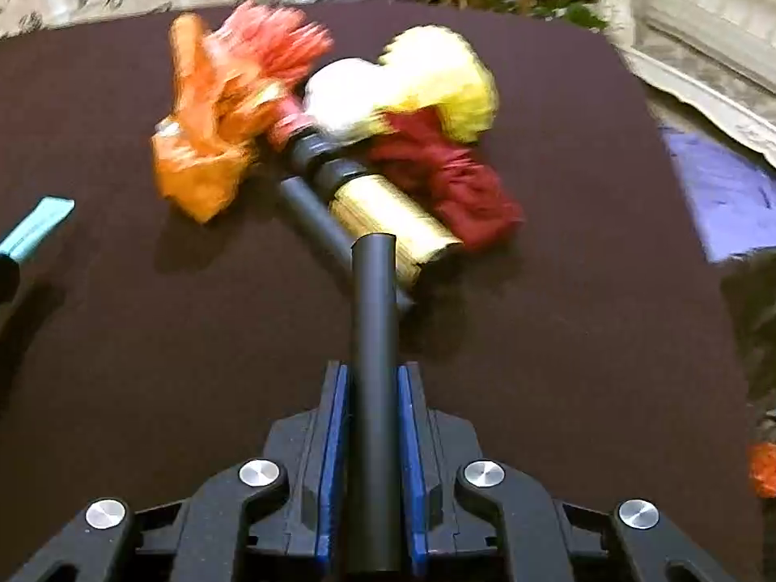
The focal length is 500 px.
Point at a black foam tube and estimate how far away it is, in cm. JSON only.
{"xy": [375, 545], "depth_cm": 9.2}
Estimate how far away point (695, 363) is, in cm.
14.9
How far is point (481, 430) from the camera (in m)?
0.14
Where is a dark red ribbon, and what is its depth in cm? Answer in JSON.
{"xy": [434, 169], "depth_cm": 19.4}
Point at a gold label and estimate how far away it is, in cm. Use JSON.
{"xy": [366, 206], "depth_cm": 18.1}
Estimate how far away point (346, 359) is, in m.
0.16
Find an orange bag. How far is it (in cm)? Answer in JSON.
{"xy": [235, 70], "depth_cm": 21.8}
